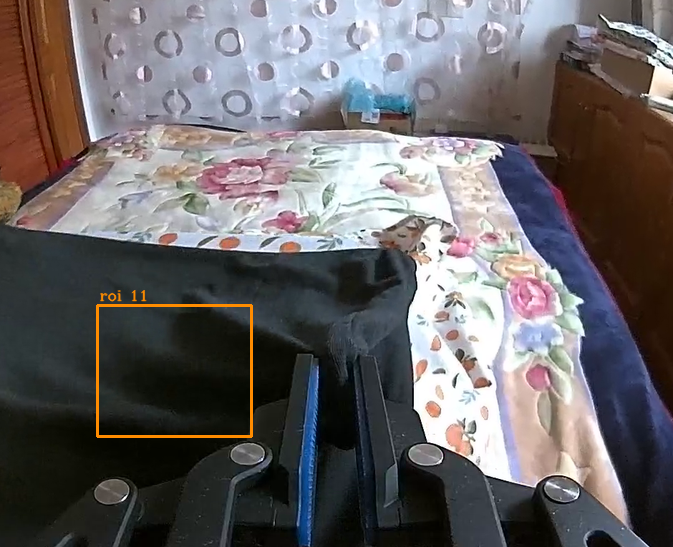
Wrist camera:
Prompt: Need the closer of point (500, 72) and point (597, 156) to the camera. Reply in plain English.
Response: Point (597, 156) is closer.

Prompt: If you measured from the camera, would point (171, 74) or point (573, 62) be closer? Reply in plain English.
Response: Point (573, 62) is the nearer one.

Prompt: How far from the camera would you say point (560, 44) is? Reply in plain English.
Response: That's 5.4 ft.

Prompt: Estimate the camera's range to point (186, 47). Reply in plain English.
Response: Point (186, 47) sits about 5.8 ft away.

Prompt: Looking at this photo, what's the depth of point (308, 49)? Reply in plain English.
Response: 5.9 ft or so.

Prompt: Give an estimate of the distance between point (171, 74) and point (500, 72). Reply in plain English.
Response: Looks like 5.0 ft.

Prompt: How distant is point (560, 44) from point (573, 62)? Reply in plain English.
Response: It comes to 0.5 ft.

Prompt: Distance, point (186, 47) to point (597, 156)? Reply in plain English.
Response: It's about 6.0 ft.

